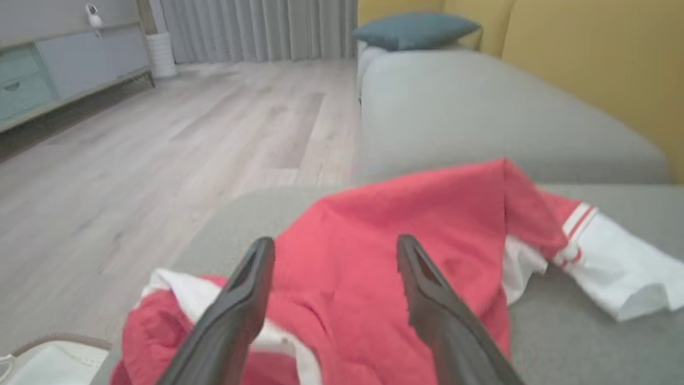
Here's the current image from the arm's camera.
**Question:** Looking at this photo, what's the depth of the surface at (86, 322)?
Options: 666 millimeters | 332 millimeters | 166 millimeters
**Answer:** 666 millimeters

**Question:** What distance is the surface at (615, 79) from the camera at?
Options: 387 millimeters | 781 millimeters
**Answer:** 781 millimeters

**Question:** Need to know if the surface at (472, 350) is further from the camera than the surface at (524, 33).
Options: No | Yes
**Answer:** No

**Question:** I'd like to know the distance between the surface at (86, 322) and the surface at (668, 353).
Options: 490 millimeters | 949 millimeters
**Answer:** 949 millimeters

